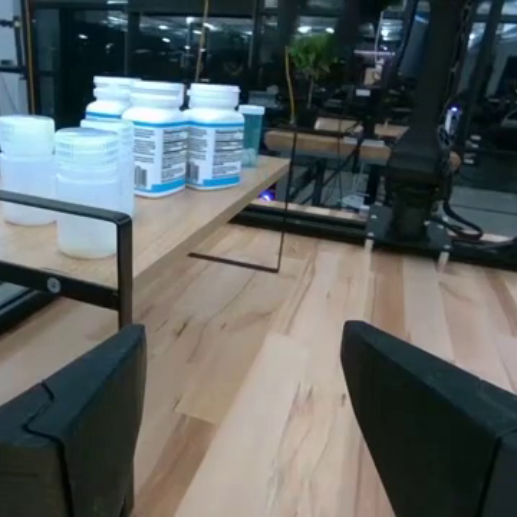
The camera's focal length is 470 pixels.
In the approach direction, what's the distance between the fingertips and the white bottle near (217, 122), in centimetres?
29.0 centimetres

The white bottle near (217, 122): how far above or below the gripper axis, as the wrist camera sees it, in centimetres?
up 3.5 centimetres

